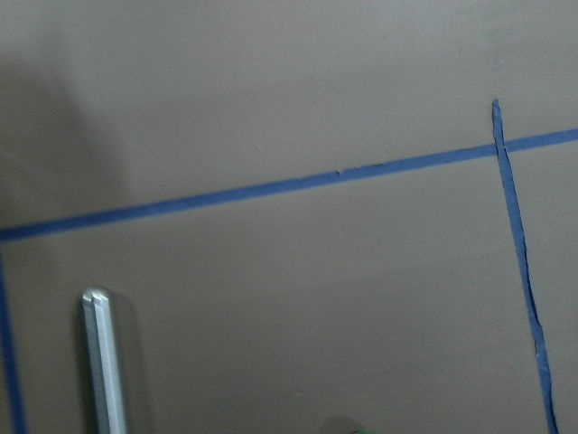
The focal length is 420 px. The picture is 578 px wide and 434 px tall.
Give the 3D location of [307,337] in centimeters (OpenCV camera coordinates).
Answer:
(1.3, 8.5, 30.3)

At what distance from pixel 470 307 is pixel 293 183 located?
0.528 feet

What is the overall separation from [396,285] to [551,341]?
0.423ft

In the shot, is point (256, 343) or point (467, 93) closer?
point (256, 343)

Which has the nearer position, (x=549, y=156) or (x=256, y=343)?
(x=256, y=343)

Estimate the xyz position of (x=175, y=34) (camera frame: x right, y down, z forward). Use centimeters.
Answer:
(-8.4, -13.6, 31.0)

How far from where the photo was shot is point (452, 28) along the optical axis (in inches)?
12.72

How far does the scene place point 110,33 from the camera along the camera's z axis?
1.007 ft

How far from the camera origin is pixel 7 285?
29.3 cm

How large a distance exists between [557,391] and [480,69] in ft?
0.830

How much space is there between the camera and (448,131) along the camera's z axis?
318mm

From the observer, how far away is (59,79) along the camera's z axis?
0.302m

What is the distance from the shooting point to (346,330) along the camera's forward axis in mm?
305

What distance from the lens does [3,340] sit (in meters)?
0.292

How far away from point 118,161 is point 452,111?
0.822 feet

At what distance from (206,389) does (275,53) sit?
0.248 meters

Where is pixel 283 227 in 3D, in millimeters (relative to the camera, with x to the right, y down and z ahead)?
(-5, 6, 306)

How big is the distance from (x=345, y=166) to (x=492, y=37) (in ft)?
0.507

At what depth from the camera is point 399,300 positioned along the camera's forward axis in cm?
30.9

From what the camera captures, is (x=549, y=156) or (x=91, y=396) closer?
(x=91, y=396)

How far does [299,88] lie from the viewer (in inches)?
12.29
